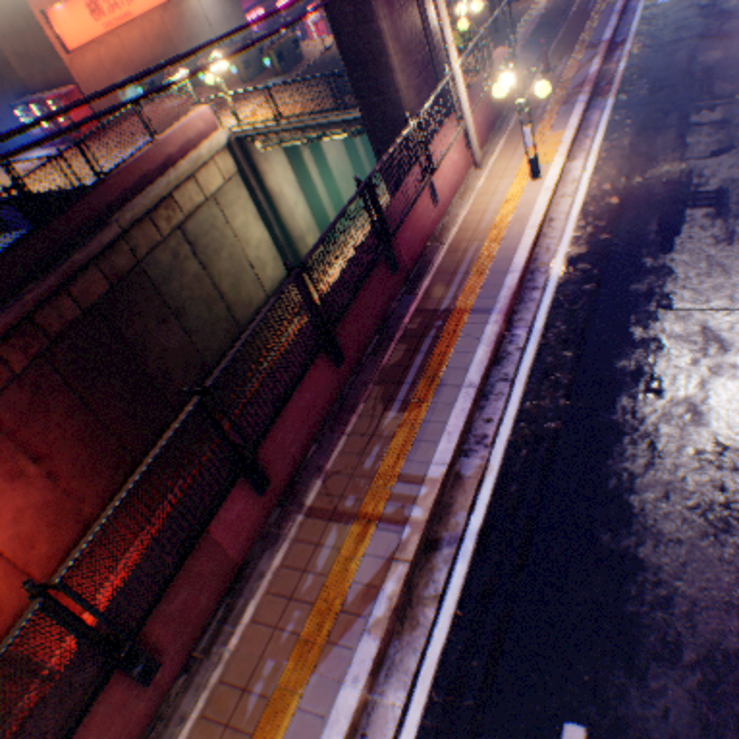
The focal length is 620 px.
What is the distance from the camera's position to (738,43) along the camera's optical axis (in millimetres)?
14664

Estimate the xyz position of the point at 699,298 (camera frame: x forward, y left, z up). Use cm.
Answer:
(876, -492, 107)

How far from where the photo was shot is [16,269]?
16.3 m

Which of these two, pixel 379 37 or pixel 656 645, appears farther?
pixel 379 37

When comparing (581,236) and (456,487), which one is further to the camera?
(581,236)

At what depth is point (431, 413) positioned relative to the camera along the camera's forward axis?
865 centimetres

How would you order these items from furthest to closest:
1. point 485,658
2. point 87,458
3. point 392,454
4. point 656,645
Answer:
point 87,458 > point 392,454 > point 485,658 > point 656,645

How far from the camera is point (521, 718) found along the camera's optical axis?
18.8ft

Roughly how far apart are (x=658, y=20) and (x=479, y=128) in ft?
28.0

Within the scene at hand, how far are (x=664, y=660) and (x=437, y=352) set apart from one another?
5.22 metres

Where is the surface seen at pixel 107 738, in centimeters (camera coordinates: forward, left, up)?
(630, 248, -352)

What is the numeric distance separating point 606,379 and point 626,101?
9.48 m

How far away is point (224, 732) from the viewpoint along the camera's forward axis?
6.44 meters

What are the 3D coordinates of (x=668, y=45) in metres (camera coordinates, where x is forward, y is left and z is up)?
(15.98, -8.24, 8.91)

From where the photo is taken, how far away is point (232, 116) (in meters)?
23.0

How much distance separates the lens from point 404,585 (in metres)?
6.95

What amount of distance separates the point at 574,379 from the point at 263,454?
4.34 metres

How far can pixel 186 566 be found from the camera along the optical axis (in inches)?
278

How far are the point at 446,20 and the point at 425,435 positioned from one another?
8.39 metres

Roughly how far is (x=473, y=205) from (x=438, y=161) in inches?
49.5

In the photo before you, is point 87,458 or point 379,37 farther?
point 87,458

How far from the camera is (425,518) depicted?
24.4 ft

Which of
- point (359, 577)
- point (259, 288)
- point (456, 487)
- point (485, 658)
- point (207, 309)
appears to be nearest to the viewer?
point (485, 658)
